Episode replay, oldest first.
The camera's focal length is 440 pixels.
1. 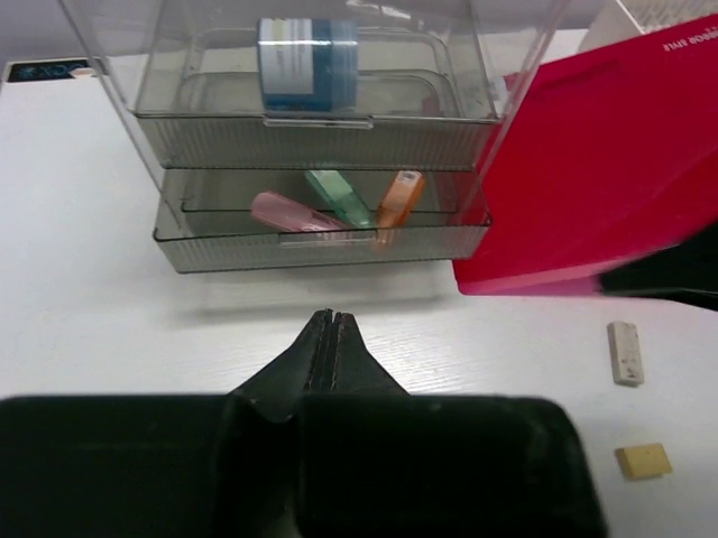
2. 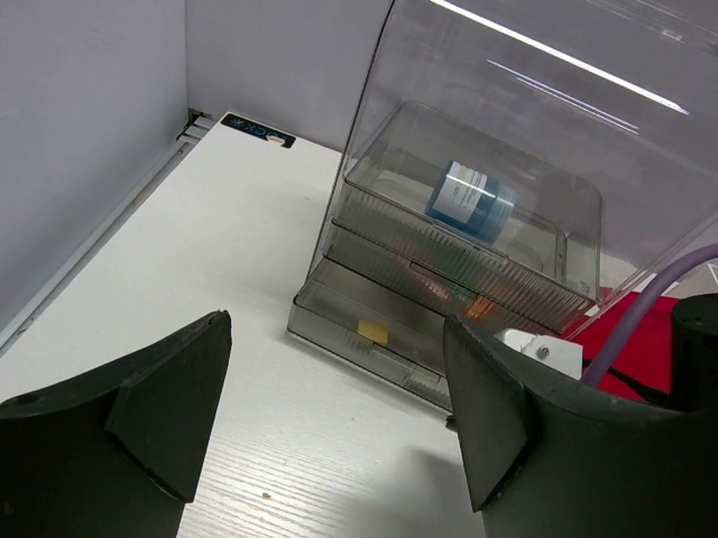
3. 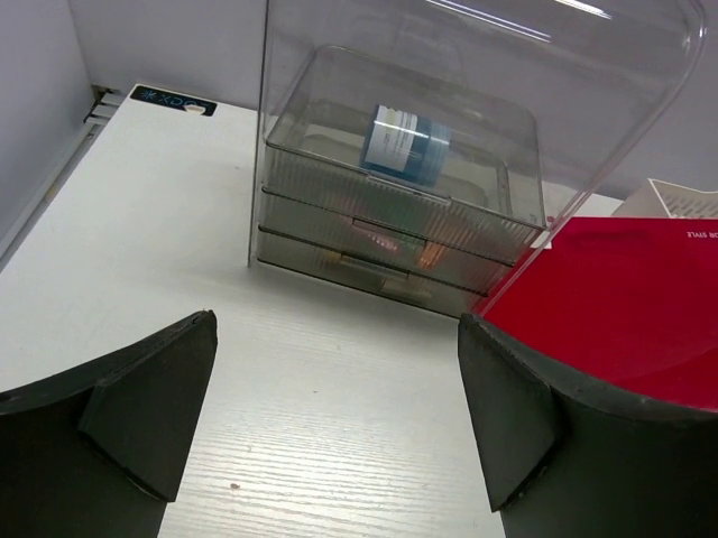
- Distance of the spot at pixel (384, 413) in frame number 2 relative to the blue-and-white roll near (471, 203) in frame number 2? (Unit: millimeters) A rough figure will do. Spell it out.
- two hundred seventeen millimetres
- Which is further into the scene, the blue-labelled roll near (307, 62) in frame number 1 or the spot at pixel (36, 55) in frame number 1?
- the spot at pixel (36, 55) in frame number 1
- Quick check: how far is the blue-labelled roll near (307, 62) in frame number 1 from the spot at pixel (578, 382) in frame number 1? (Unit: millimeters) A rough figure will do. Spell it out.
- three hundred thirty-seven millimetres
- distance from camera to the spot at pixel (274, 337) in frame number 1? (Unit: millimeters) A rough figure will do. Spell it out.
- three hundred eighty-two millimetres
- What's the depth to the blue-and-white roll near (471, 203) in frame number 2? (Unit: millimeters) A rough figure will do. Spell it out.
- four hundred six millimetres
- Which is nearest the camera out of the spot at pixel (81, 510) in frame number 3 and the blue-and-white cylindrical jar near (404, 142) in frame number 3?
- the spot at pixel (81, 510) in frame number 3
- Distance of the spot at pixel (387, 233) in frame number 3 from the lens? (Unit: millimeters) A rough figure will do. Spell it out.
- four hundred seven millimetres
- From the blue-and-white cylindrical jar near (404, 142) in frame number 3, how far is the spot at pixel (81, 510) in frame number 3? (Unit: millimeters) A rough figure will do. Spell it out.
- three hundred fifty-four millimetres
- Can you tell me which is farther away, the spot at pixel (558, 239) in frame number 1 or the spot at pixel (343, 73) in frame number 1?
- the spot at pixel (558, 239) in frame number 1
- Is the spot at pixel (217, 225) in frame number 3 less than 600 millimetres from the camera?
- yep
